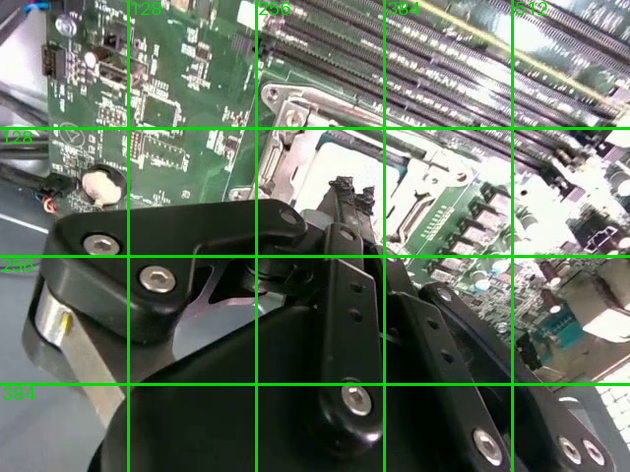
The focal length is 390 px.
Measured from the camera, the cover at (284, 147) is 178 millimeters away.
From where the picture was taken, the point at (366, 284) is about 95 millimeters away.
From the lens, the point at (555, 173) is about 168 millimeters away.
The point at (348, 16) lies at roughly 144 millimeters from the camera.
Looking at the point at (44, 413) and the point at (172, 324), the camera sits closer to the point at (172, 324).
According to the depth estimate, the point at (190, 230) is 89 millimeters from the camera.
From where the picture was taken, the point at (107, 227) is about 77 millimeters away.
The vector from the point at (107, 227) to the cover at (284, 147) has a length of 112 millimeters.
